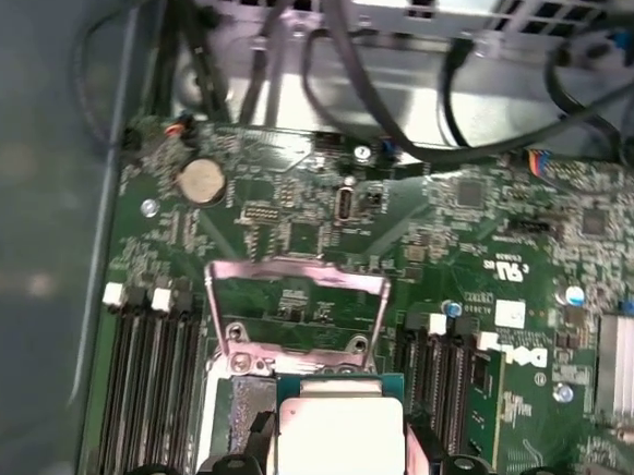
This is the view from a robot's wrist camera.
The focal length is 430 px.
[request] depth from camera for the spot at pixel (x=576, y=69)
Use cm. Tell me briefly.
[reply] I'd say 22.4 cm.
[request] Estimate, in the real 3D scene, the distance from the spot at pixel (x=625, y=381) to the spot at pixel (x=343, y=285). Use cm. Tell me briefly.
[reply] About 12.9 cm apart.
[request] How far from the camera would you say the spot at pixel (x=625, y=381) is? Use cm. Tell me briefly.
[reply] About 18.4 cm from the camera.
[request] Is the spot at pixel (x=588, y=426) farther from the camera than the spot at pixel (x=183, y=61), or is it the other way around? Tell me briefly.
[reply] Looks like the spot at pixel (x=183, y=61).
